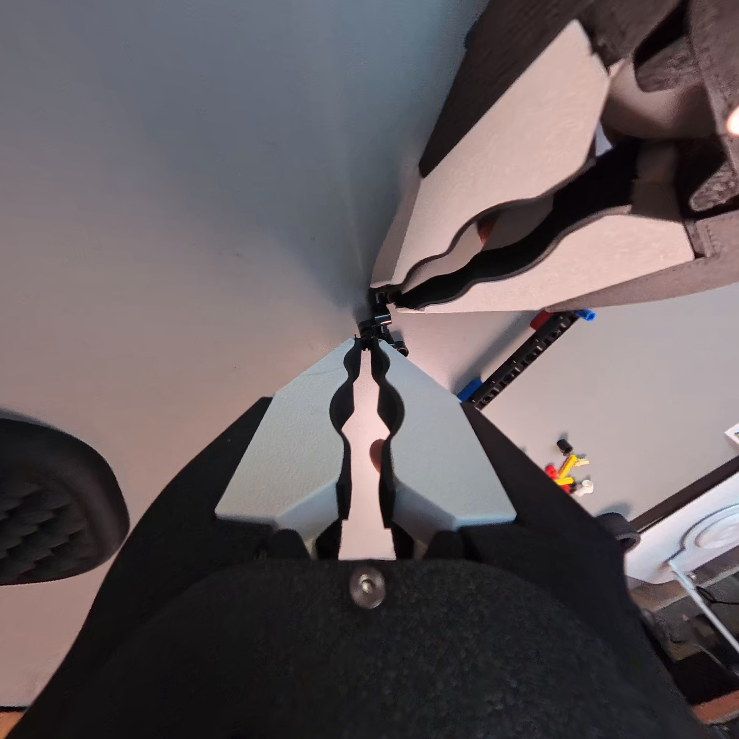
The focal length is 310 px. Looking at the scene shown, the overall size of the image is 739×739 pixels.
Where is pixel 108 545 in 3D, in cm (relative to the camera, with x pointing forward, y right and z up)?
(19.9, -16.7, -11.3)

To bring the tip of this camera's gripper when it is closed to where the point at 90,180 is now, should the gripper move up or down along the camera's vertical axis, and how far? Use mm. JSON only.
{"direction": "up", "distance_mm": 56}

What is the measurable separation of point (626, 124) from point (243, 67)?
12.0cm

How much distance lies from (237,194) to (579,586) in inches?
6.21

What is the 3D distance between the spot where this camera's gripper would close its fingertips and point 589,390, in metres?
0.16

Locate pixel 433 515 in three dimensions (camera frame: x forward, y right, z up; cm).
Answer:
(6.6, 1.4, -3.1)

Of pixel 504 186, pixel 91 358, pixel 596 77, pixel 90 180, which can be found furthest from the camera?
pixel 91 358

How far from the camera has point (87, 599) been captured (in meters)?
0.25

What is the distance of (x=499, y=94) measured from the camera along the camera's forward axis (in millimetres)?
68

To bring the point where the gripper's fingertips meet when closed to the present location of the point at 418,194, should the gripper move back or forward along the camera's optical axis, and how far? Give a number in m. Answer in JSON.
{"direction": "back", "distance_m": 0.060}

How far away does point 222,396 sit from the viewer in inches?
6.79

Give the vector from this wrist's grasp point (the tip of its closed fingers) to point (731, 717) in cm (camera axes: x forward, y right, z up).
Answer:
(74.2, 104.3, -101.9)

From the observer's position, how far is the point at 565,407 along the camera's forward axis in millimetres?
216

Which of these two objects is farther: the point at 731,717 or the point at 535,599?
the point at 731,717

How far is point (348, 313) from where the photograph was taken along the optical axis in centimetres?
15.8

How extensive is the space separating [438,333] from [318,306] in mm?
67

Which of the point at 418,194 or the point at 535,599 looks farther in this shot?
the point at 418,194

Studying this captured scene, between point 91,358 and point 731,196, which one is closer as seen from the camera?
point 731,196

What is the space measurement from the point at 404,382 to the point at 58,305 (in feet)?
0.51

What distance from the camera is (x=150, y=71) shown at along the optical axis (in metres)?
0.10

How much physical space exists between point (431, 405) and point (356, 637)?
0.06 meters

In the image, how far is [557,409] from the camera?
21.7 cm

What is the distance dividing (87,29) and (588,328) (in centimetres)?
25.0

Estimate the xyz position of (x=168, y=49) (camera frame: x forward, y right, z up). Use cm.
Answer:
(10.2, -6.6, 10.5)

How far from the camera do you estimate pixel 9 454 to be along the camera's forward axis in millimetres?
154

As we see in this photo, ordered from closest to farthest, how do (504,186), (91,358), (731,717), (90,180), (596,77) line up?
(596,77) → (504,186) → (90,180) → (91,358) → (731,717)

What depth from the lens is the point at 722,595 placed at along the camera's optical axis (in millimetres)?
2599
